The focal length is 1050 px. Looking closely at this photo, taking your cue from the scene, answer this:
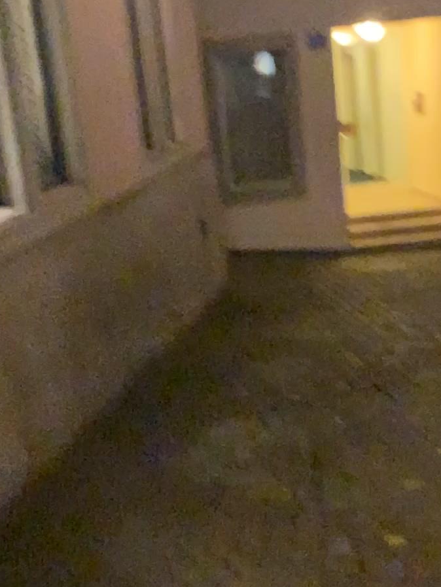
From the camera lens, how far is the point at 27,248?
15.5ft

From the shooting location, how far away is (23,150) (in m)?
5.01

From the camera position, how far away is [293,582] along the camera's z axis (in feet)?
10.8

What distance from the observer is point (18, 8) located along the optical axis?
16.5 feet

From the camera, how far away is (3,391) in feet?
13.8

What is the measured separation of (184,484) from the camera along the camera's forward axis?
4514 millimetres

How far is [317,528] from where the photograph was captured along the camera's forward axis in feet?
12.5
